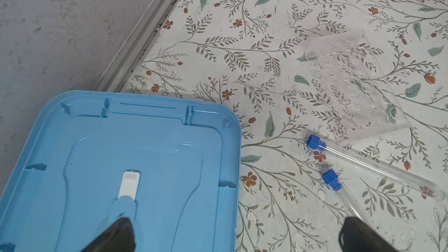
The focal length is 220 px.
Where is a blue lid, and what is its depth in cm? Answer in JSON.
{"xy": [98, 135], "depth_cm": 26.8}
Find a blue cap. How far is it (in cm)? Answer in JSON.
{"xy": [330, 179], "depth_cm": 25.1}
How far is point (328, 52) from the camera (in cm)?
32.2
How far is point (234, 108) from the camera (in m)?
0.291
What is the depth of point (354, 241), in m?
0.086
